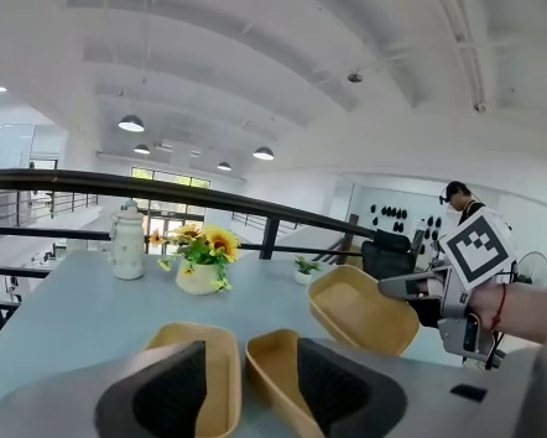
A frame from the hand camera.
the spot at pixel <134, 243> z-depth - 0.37m
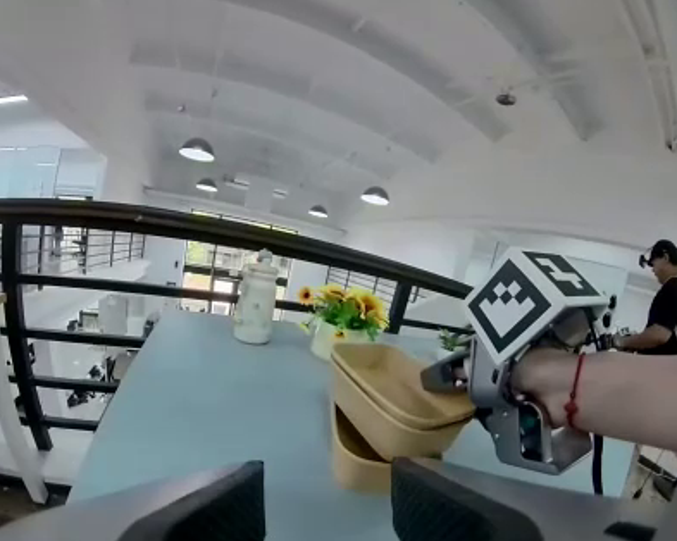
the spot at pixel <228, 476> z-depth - 0.06m
